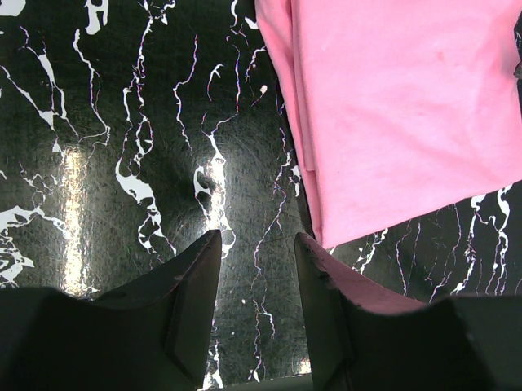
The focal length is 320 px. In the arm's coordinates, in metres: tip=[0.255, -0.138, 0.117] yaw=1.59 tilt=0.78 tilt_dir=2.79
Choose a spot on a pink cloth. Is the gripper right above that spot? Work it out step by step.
Pink cloth: at (400, 87)
Where the gripper would land: (213, 204)
Gap right in the picture ≈ 0.150 m
Gap up in the picture ≈ 0.094 m
Picture right, in the arm's axes = (cos(yaw), sin(yaw)) = (cos(1.59), sin(1.59)) = (-0.019, 1.000)
Picture up, in the arm's axes = (-sin(yaw), cos(yaw)) = (-1.000, -0.019)
Move = gap right · picture right + gap up · picture up = 0.150 · (-0.019, 1.000) + 0.094 · (-1.000, -0.019) = (-0.097, 0.148) m
Goal = tip + move = (0.255, -0.138) + (-0.097, 0.148) = (0.158, 0.010) m
Length of the move = √((-0.097)² + 0.148²) = 0.177 m
Lined up (within 0.02 m)? 0.177 ≥ 0.02, so no
